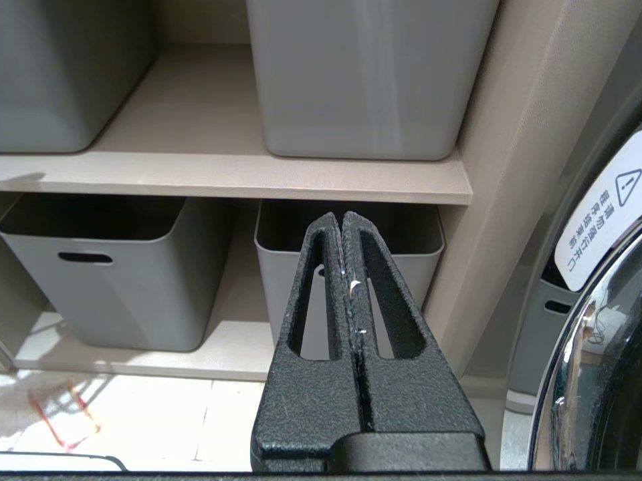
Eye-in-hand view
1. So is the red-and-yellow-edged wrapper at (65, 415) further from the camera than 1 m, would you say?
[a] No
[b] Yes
a
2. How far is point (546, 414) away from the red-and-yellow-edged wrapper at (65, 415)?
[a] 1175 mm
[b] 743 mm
b
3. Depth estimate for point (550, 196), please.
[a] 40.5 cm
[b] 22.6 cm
a
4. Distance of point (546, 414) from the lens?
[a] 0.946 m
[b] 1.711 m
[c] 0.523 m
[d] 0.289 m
d
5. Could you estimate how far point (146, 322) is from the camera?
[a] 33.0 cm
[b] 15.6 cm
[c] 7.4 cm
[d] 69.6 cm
d
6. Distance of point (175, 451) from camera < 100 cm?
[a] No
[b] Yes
b
